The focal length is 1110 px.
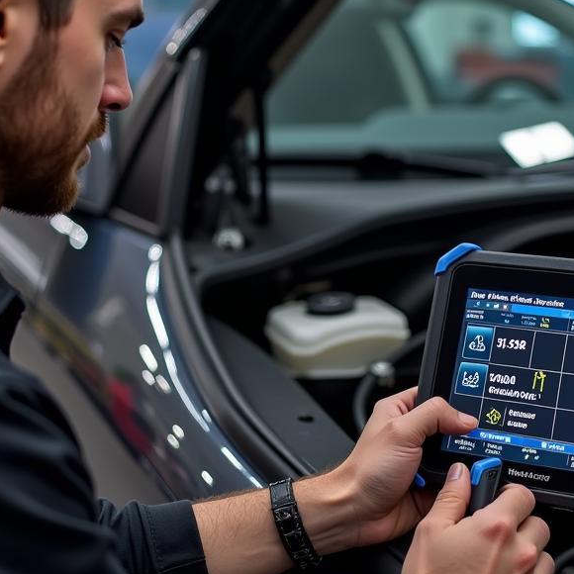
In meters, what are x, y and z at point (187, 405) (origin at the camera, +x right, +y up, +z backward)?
(-0.13, -0.15, -1.43)

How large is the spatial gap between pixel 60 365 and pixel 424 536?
1.16m

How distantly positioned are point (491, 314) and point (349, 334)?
527mm

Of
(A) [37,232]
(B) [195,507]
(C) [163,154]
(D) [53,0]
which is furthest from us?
(A) [37,232]

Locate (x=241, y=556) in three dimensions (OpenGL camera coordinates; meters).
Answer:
(-0.05, -0.28, -1.15)

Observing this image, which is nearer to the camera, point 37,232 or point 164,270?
point 164,270

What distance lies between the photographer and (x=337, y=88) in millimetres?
2826

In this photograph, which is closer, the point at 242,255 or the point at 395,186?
the point at 242,255

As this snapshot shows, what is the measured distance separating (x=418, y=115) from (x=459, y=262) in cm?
148

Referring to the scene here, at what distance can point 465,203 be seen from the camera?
1.93 m

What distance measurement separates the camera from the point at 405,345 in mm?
1685

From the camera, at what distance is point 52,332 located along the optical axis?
81.5 inches

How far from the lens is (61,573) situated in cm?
77

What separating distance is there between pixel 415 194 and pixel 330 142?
0.55m

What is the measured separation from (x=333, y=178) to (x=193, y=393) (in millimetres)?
1008

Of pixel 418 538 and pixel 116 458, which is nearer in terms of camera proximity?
pixel 418 538

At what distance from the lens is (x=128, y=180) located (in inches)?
82.2

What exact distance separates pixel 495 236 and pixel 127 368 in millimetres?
673

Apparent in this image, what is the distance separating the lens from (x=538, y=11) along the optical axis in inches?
112

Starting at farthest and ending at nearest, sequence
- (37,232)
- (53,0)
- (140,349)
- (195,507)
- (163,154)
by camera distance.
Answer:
(37,232)
(163,154)
(140,349)
(195,507)
(53,0)

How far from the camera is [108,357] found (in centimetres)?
172

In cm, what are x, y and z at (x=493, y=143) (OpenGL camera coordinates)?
(46, 32, -246)

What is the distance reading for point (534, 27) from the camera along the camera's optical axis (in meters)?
3.13
